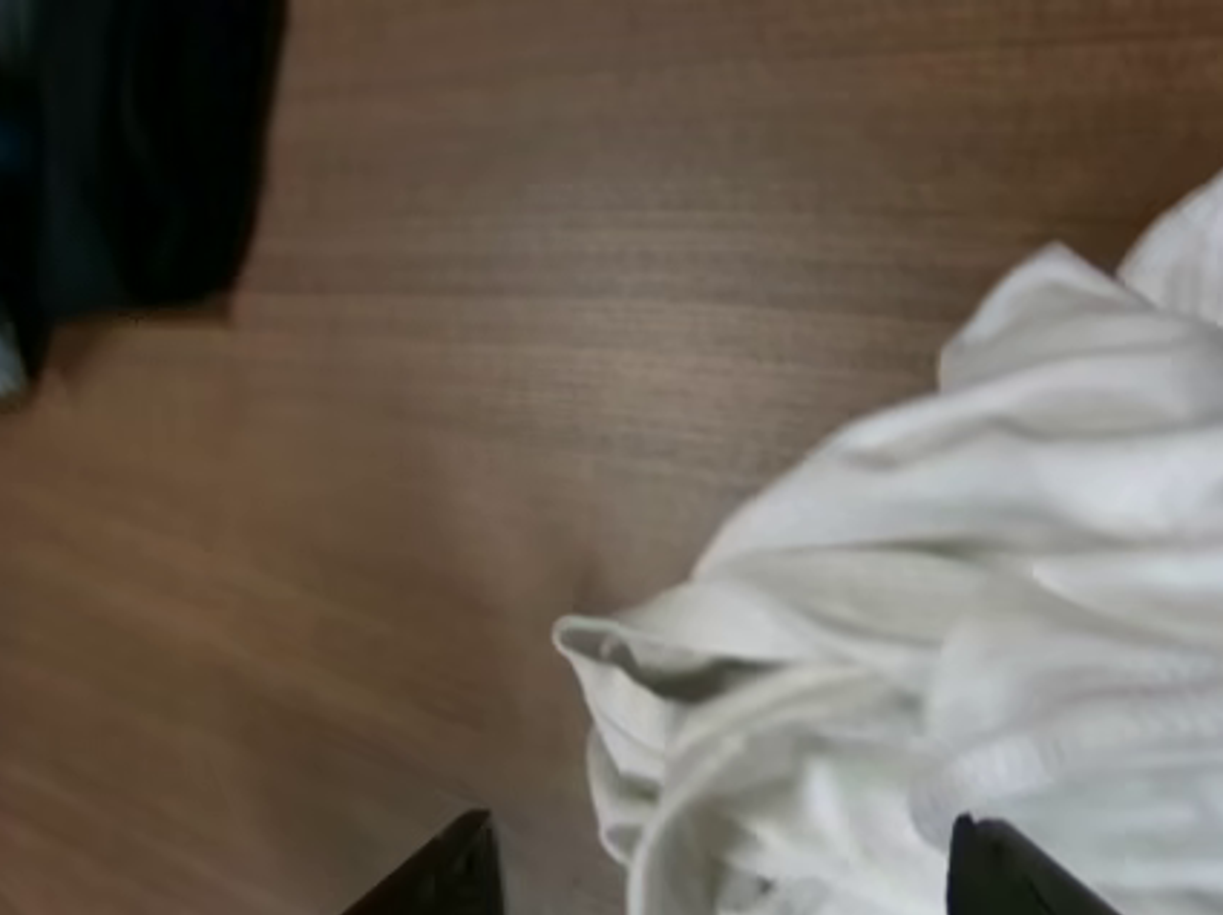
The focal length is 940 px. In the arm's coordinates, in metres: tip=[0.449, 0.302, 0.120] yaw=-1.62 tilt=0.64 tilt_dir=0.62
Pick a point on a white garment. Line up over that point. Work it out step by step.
White garment: at (1207, 599)
Going straight down, the gripper lands at: (925, 742)
Gap right in the image ~ 0.045 m
Gap up in the image ~ 0.025 m
Image right, in the arm's axes = (cos(yaw), sin(yaw)) = (cos(-1.62), sin(-1.62)) = (-0.049, -0.999)
Image up, in the arm's axes = (-sin(yaw), cos(yaw)) = (0.999, -0.049)
Move = gap right * image right + gap up * image up = 0.045 * (-0.049, -0.999) + 0.025 * (0.999, -0.049) = (0.023, -0.046) m
Goal = tip + move = (0.449, 0.302) + (0.023, -0.046) = (0.472, 0.256) m
Distance to move = sqrt(0.023**2 + (-0.046)**2) = 0.051 m
Lined up already (within 0.02 m)? 0.051 >= 0.02, so no
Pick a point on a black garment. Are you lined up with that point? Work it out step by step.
Black garment: at (153, 70)
Going straight down, the gripper lands at: (925, 742)
Gap right in the image ~ -0.267 m
Gap up in the image ~ 0.195 m
Image right, in the arm's axes = (cos(yaw), sin(yaw)) = (cos(-1.62), sin(-1.62)) = (-0.049, -0.999)
Image up, in the arm's axes = (-sin(yaw), cos(yaw)) = (0.999, -0.049)
Move = gap right * image right + gap up * image up = -0.267 * (-0.049, -0.999) + 0.195 * (0.999, -0.049) = (0.208, 0.257) m
Goal = tip + move = (0.449, 0.302) + (0.208, 0.257) = (0.657, 0.559) m
Distance to move = sqrt(0.208**2 + 0.257**2) = 0.331 m
Lined up (within 0.02 m)? 0.331 >= 0.02, so no
